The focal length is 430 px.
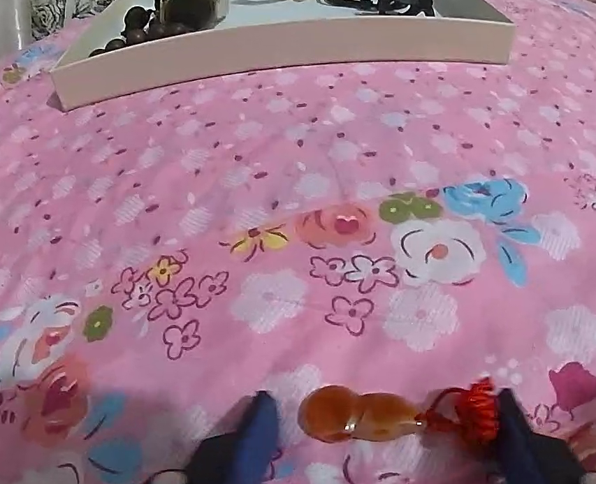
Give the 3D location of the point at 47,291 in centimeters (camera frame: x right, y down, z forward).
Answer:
(-10.8, 1.7, 16.2)

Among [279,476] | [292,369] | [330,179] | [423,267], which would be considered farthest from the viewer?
[330,179]

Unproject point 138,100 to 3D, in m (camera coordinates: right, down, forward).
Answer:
(-0.109, -0.095, 0.265)

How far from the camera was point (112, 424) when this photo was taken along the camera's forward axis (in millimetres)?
122

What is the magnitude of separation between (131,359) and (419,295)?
0.337ft

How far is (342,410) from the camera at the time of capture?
0.119 meters

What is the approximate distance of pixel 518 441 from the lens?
0.082m

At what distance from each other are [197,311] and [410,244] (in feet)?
0.271

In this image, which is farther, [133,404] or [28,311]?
[28,311]

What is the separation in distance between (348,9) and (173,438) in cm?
36.7

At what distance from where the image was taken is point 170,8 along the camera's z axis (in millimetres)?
313

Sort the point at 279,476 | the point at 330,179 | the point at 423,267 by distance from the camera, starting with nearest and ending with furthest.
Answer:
the point at 279,476 < the point at 423,267 < the point at 330,179

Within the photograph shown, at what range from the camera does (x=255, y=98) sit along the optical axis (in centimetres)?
24.7

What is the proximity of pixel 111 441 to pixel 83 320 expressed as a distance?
0.051 metres

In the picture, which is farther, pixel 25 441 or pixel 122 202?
pixel 122 202

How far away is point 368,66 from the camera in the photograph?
10.69 inches

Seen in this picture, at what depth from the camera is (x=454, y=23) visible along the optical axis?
0.828 feet

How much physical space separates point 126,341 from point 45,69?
326 mm

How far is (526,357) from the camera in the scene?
0.123 m

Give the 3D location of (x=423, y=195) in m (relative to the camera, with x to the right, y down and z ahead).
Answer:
(0.053, -0.020, 0.179)

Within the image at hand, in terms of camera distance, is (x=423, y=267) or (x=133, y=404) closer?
(x=133, y=404)

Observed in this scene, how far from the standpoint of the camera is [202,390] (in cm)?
12.8

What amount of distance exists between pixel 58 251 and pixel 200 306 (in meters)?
0.085
